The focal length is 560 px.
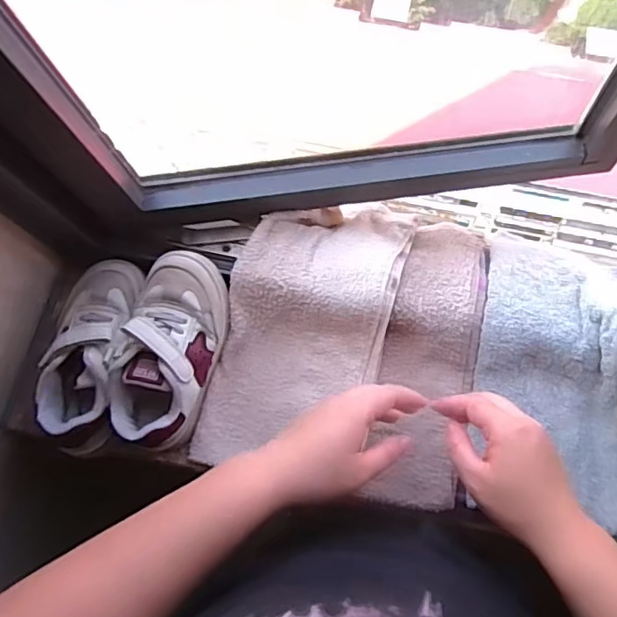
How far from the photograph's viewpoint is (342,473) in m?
0.44

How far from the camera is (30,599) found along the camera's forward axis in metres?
0.36

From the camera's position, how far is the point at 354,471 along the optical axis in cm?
44.0

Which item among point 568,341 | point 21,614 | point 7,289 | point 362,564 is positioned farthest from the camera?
point 7,289

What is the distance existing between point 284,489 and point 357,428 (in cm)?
7.0

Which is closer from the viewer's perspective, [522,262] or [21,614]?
[21,614]

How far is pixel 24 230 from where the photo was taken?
1.948ft

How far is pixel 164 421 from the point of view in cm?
53.8

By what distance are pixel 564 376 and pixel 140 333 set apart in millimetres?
410

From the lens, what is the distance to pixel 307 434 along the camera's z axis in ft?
1.45

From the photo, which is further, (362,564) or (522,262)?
(522,262)

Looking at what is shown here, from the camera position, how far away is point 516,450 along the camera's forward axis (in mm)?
414

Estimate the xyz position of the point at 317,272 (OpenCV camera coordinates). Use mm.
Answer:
(14, -40, 574)

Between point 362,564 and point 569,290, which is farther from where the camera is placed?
point 569,290

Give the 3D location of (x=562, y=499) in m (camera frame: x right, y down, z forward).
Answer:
(0.190, 0.139, 0.399)

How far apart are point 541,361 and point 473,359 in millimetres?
69

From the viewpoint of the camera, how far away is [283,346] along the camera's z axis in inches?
23.33

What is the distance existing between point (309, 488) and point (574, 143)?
43.8 centimetres

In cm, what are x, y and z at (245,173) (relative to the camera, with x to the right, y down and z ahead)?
(-6.2, -14.7, 60.3)

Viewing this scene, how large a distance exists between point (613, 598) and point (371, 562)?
0.17 metres

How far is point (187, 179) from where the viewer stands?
0.60 m

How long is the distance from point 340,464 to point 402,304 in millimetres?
187

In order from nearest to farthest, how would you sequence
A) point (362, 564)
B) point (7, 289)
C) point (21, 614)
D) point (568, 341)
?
point (21, 614) < point (362, 564) < point (568, 341) < point (7, 289)
